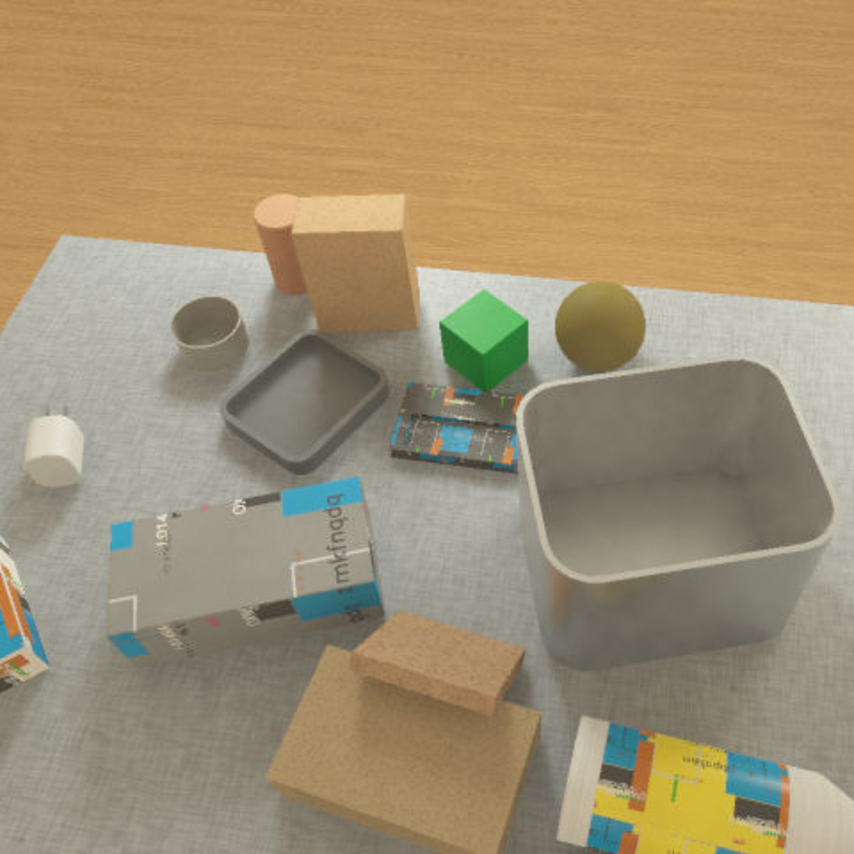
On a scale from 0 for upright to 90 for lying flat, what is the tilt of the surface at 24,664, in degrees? 0
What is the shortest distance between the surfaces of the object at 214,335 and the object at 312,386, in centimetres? 3
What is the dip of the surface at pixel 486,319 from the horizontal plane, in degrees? 0
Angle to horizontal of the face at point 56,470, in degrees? 90
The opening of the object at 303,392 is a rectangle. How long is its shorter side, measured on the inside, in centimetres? 8
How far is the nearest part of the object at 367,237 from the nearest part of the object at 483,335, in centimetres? 4
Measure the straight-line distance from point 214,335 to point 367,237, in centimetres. 16
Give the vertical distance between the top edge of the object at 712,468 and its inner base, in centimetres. 12
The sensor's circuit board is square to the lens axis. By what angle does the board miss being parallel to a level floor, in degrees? 36
